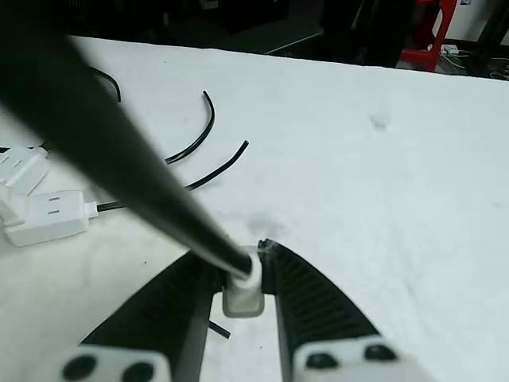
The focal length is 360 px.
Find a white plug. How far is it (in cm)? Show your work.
Location: (56, 215)
Edge pixels: (48, 193), (49, 239)
Apparent size = √((49 − 48)² + (239 − 193)²) = 46 px
Physical size ≈ 3.2 cm
Distance from the camera = focal length × physical size ÷ apparent size = 360 × 3.2 ÷ 46 = 25.0 cm
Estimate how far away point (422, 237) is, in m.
0.272
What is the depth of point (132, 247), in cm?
24.9
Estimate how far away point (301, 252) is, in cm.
25.5
